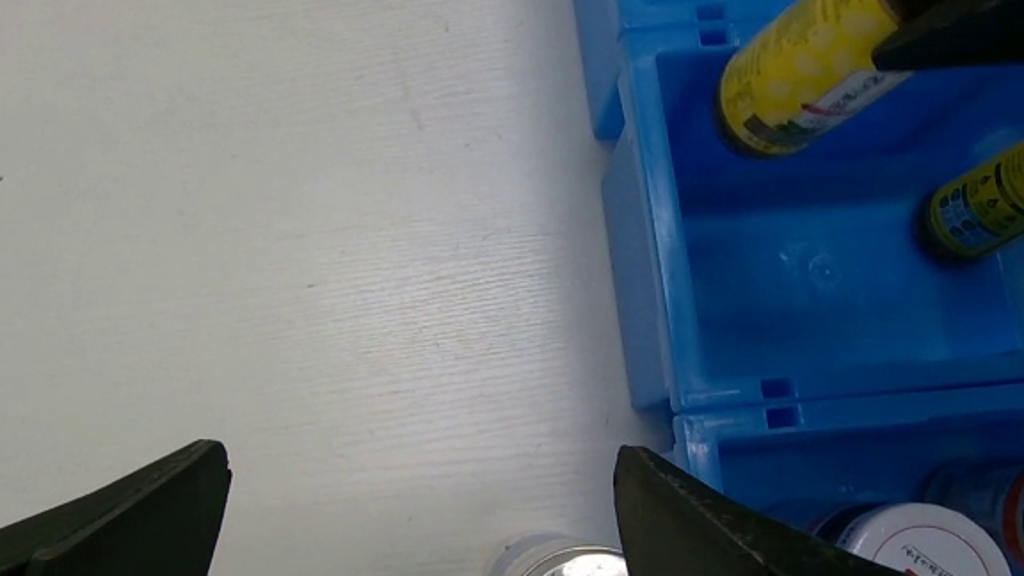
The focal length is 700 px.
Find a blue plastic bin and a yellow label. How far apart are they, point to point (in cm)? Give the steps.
Blue plastic bin: at (781, 272), depth ~ 36.6 cm
Yellow label: at (804, 77), depth ~ 20.9 cm
Offset across the image ~ 7.7 cm
Depth offset = 36.6 - 20.9 = 15.7 cm
Total distance = sqrt(offset across the image**2 + depth offset**2) = sqrt(7.7**2 + 15.7**2) = 17.5 cm
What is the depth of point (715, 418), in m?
0.246
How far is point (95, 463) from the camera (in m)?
0.361
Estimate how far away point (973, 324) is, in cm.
35.9
